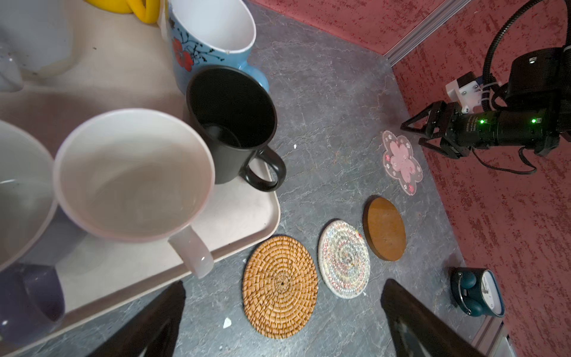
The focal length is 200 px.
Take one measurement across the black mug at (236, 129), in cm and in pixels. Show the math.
Physical size ≈ 13.7 cm
Endpoints: (207, 66), (266, 191)
Size in pixels = √((266 − 207)² + (191 − 66)²) = 138 px
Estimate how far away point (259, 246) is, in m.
0.25
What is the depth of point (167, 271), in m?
0.20
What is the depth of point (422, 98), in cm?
62.8
